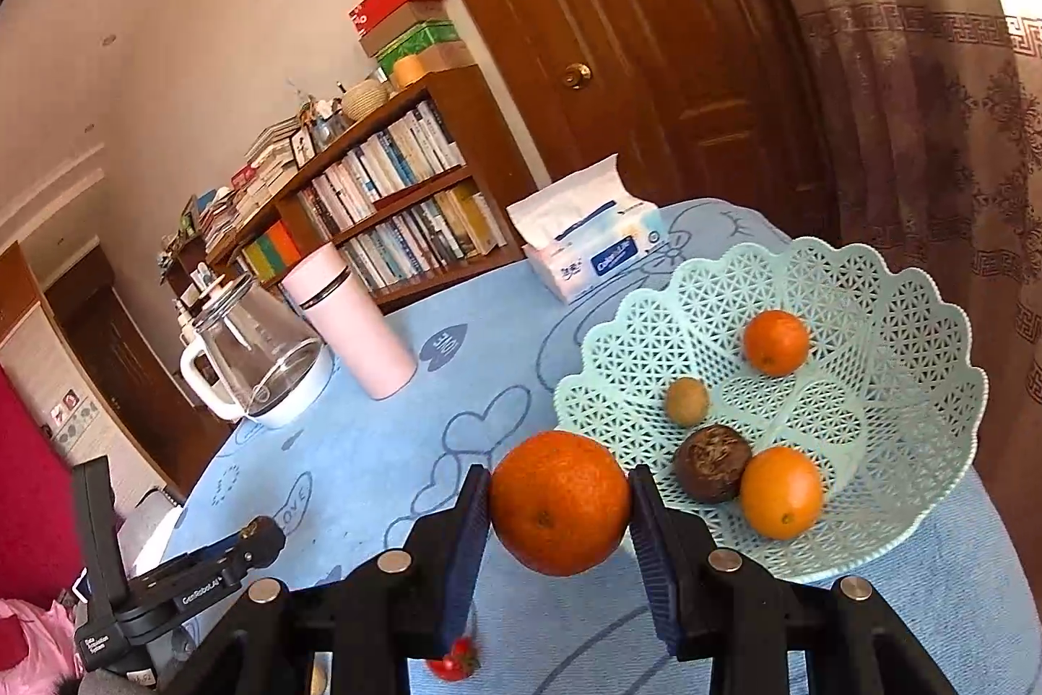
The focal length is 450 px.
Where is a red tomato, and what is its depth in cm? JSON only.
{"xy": [456, 665], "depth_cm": 17.1}
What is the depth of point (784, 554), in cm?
15.3
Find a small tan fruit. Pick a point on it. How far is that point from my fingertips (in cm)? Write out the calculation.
Where the fingertips would meet: at (559, 489), depth ≈ 12.9 cm
Small tan fruit: at (687, 401), depth ≈ 23.9 cm
Forward = object depth - fingertip depth = 23.9 - 12.9 = 11.0 cm
Right of the fingertips ≈ 7.2 cm
Down from the fingertips ≈ -1.7 cm
Straight-line distance = √(forward² + right² + down²) = √(11.0² + 7.2² + (-1.7)²) = 13.3 cm
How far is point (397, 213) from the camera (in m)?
1.256
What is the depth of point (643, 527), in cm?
9.6
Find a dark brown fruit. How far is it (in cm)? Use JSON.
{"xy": [710, 462], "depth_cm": 19.9}
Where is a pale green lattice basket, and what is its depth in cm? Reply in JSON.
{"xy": [908, 298], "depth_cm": 18.3}
